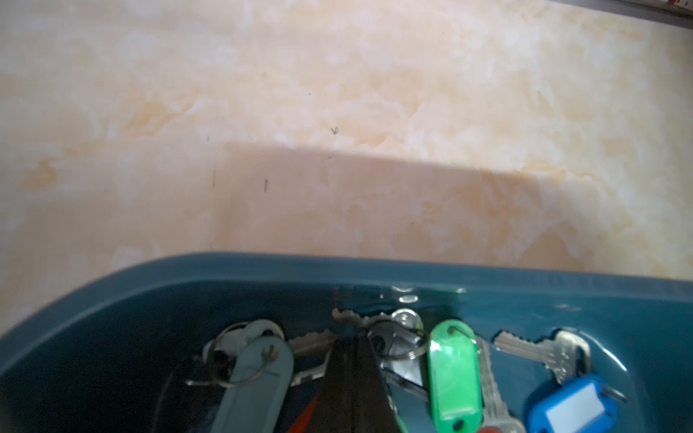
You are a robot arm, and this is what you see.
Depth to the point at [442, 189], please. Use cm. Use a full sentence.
The z-distance from the camera to the point at [442, 189] is 14 cm.
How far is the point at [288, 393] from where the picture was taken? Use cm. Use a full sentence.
The camera sees the point at [288, 393] at a depth of 10 cm.
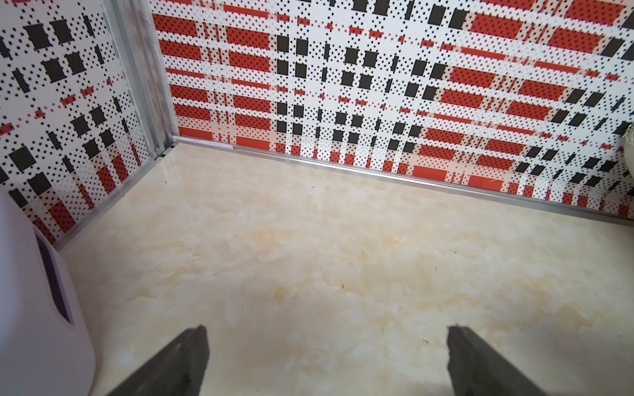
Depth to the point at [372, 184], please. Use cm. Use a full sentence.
The z-distance from the camera to the point at [372, 184] is 45 cm.
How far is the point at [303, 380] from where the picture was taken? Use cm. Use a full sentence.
The camera sees the point at [303, 380] at a depth of 23 cm.
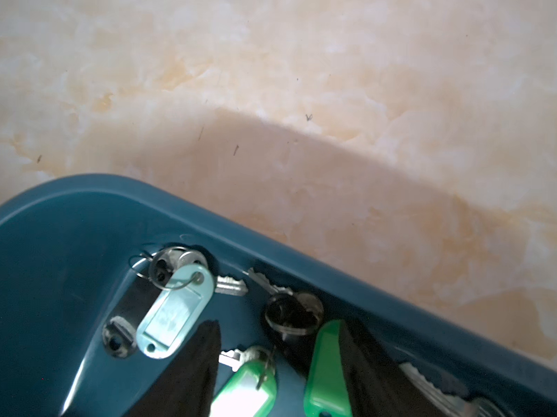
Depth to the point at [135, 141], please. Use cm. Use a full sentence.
The z-distance from the camera to the point at [135, 141] is 15 cm.
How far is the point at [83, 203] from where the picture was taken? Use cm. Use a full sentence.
The camera sees the point at [83, 203] at a depth of 8 cm.
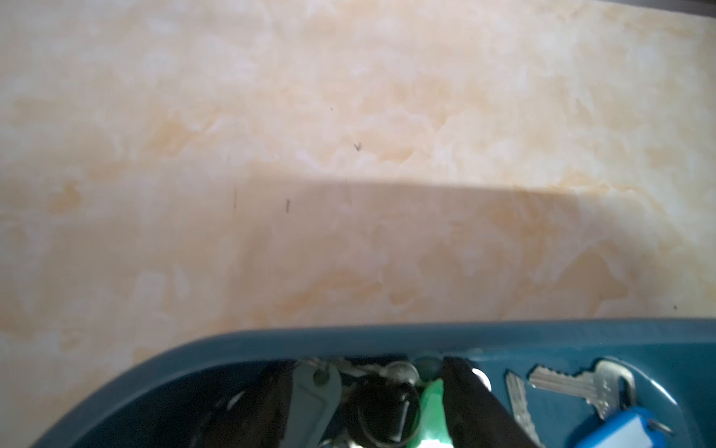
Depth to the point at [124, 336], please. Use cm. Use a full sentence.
The z-distance from the camera to the point at [124, 336] is 11 cm.
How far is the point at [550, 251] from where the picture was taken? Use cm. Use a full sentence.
The camera sees the point at [550, 251] at a depth of 14 cm.
